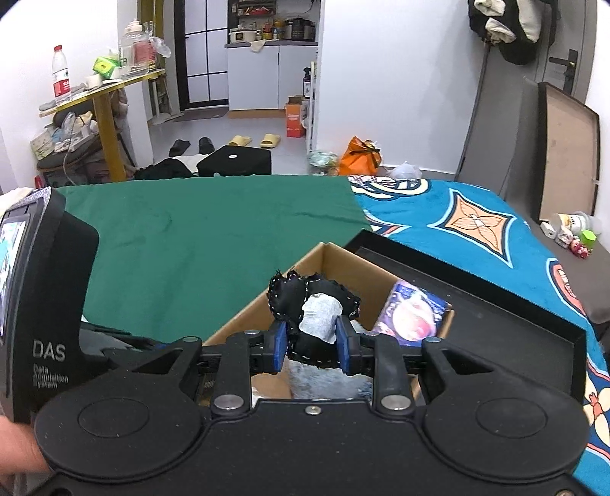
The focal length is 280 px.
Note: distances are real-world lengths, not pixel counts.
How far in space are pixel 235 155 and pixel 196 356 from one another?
124.5cm

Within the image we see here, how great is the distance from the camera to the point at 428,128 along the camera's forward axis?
1375 millimetres

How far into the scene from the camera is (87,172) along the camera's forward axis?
3.539 ft

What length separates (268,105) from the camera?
2.357m

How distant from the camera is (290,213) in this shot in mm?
506

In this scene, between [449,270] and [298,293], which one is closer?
[298,293]

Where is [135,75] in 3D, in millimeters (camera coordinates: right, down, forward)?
(-602, -592, 680)

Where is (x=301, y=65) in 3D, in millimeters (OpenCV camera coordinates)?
(-107, -1608, 2089)

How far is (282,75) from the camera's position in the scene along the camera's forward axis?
215.3cm

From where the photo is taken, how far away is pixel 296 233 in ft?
1.517

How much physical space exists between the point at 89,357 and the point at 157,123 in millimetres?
3099

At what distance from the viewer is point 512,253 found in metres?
0.435

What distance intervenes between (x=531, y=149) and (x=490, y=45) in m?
0.958

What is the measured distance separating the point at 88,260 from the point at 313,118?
62.20 inches

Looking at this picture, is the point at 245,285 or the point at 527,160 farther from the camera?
the point at 527,160

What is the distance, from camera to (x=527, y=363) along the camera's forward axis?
0.267 m

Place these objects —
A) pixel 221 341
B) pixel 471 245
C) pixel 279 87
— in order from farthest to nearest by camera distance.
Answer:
pixel 279 87
pixel 471 245
pixel 221 341
